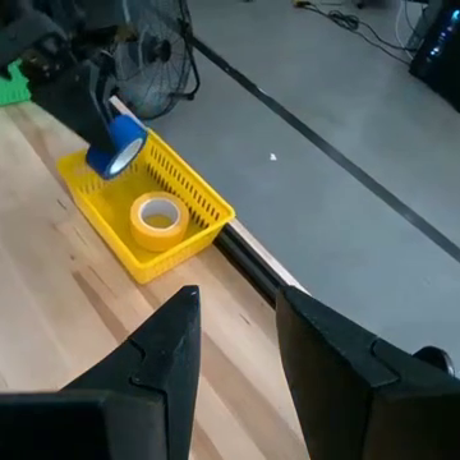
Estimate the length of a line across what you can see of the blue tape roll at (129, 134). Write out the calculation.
True span ≈ 6.1 cm
Opposite edges: (95, 172), (137, 123)
Apparent span = √((137 - 95)² + (172 - 123)²) = 65 px
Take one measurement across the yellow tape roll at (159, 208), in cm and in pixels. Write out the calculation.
True span ≈ 5.8 cm
Opposite edges: (130, 221), (188, 221)
Apparent span = 188 - 130 = 58 px
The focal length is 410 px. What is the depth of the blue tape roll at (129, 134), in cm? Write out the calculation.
Distance = focal length · true span / apparent span = 410 · 6.1 / 65 = 38.5 cm
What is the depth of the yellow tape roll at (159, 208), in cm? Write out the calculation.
Distance = focal length · true span / apparent span = 410 · 5.8 / 58 = 41.0 cm
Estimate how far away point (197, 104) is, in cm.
207.1
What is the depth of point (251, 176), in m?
1.800
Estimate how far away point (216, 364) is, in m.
0.362
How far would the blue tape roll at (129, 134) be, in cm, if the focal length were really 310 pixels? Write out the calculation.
Distance = focal length · true span / apparent span = 310 · 6.1 / 65 = 29.1 cm
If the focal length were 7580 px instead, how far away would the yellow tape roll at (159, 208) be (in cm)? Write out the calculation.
Distance = focal length · true span / apparent span = 7580 · 5.8 / 58 = 758.0 cm
